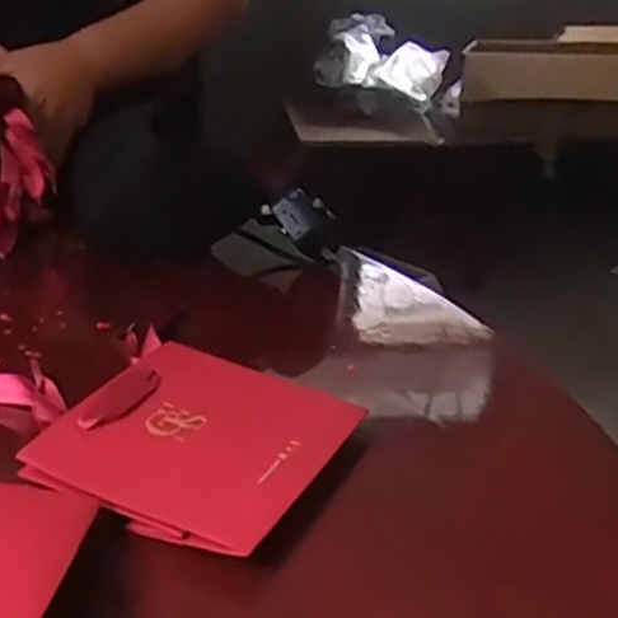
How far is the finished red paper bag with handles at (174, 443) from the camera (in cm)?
42.1
